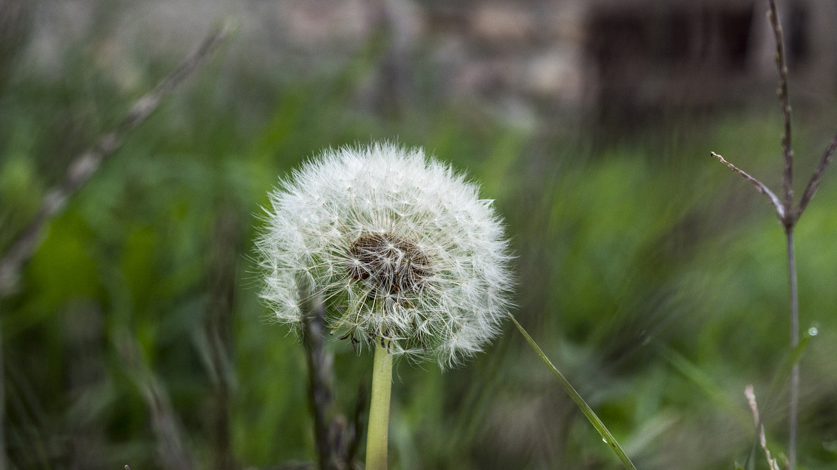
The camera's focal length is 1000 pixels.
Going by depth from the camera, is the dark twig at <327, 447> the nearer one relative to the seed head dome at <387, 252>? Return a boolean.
True

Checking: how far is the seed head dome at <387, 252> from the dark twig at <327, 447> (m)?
0.050

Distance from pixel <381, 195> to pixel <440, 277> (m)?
0.020

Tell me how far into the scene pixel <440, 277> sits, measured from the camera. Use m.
0.194

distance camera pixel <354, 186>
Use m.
0.197

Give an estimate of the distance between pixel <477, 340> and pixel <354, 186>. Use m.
0.039

